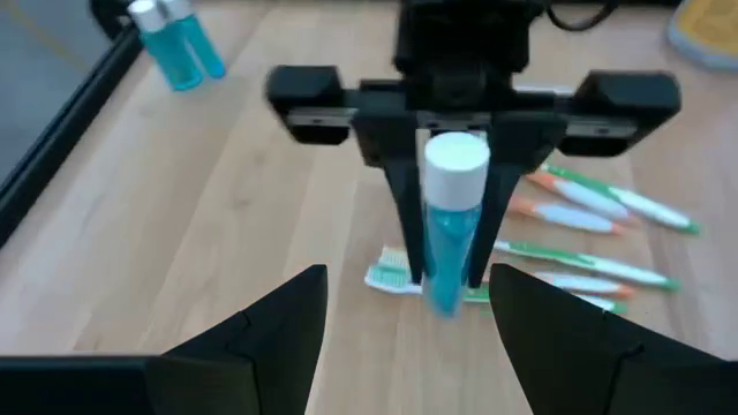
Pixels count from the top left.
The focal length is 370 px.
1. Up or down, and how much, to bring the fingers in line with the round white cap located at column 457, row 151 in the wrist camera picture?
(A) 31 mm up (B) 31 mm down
(A) 31 mm up
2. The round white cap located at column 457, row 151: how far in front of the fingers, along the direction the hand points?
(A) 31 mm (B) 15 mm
(A) 31 mm
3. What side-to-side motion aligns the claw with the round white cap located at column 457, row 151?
19 mm to the right
